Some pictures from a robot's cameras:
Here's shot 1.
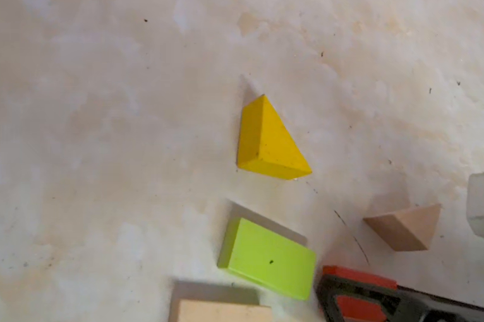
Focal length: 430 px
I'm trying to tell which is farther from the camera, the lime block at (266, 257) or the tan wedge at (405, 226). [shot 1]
tan wedge
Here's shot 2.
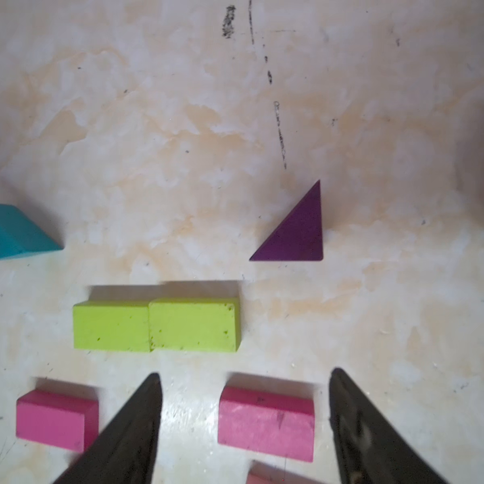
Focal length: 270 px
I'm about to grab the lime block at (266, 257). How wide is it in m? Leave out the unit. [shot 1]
0.032
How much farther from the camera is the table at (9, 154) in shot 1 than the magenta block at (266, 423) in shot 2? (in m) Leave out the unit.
0.054
